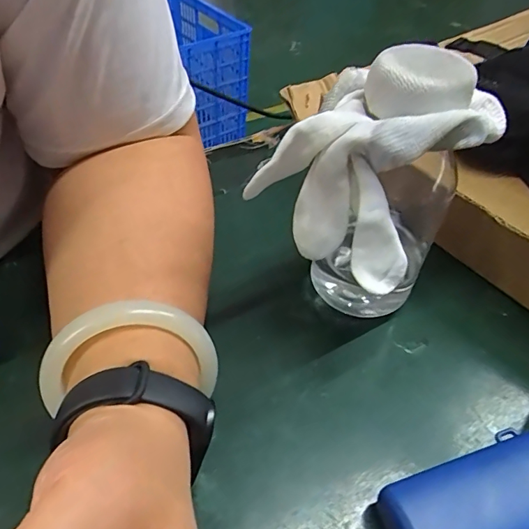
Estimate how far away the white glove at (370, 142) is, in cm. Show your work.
Edges: (457, 52), (302, 256)
Real size ~ 12.1 cm
Size in the image = sqrt((457 - 302)**2 + (256 - 52)**2) = 256 px
Focal length ~ 460 px
Distance = focal length * real size / size in the image = 460 * 12.1 / 256 = 21.7 cm
